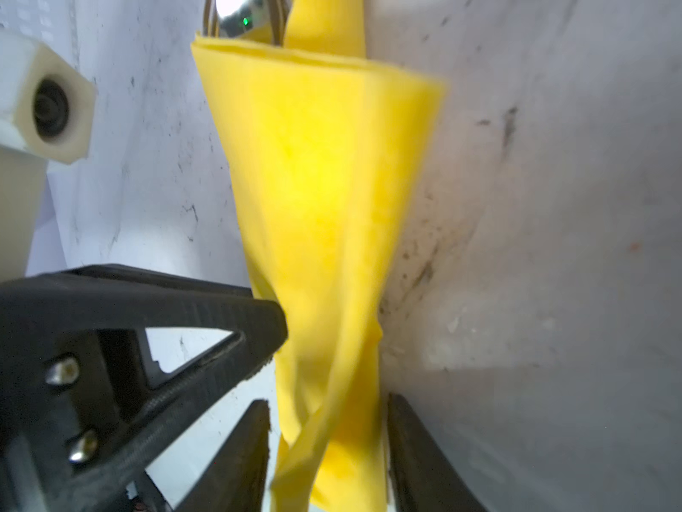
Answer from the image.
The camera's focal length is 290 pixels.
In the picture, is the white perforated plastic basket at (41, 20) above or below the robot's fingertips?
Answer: In the picture, the white perforated plastic basket at (41, 20) is above the robot's fingertips.
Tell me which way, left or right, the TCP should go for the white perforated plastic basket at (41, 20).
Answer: Pretty sure it's left.
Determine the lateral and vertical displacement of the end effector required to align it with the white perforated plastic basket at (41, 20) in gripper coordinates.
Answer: Aligning the claw with the white perforated plastic basket at (41, 20) in the end effector's frame takes 23.6cm left and 13.9cm up.
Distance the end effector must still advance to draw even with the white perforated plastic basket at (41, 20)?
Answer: The white perforated plastic basket at (41, 20) is 23.8cm ahead.
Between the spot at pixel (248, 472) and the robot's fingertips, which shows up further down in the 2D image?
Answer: In the 2D image, the spot at pixel (248, 472) appears further down.
